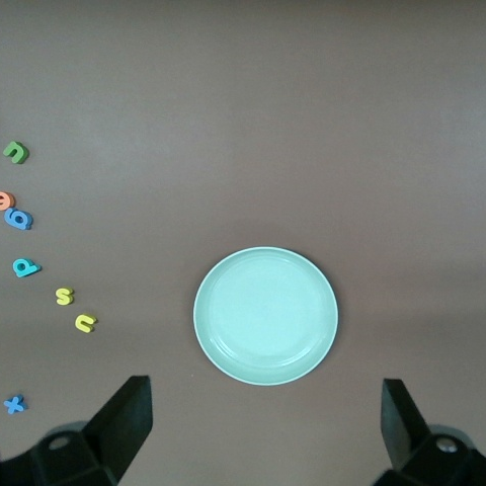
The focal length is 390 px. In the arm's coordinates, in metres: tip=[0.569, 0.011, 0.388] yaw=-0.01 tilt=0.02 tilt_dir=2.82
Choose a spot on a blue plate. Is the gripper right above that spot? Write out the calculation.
Blue plate: at (265, 304)
Going straight down, the gripper lands at: (291, 258)
Error right in the image ≈ -0.037 m
Error up in the image ≈ -0.066 m
Image right, in the arm's axes = (cos(yaw), sin(yaw)) = (cos(-0.01), sin(-0.01)) = (1.000, -0.010)
Image up, in the arm's axes = (-sin(yaw), cos(yaw)) = (0.010, 1.000)
Move = error right × image right + error up × image up = -0.037 × (1.000, -0.010) + (-0.066) × (0.010, 1.000) = (-0.038, -0.066) m
Goal = tip + move = (0.569, 0.011) + (-0.038, -0.066) = (0.531, -0.055) m
Length of the move = √((-0.038)² + (-0.066)²) = 0.076 m
Lined up (within 0.02 m)? 0.076 ≥ 0.02, so no
